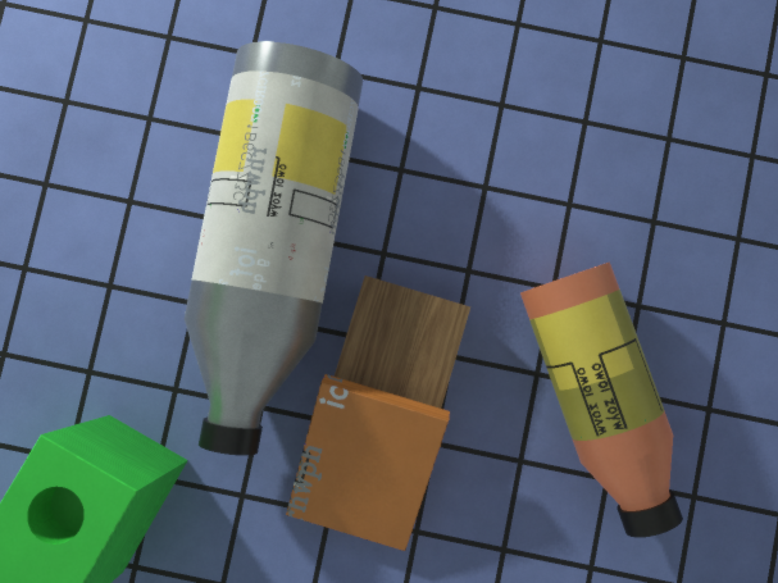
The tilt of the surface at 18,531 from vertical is 90 degrees.
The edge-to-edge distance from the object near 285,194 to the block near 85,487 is 2.1 centimeters.
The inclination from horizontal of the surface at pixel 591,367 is 19 degrees.
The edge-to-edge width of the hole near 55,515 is 2.5 centimeters.
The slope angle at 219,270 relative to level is 24 degrees.
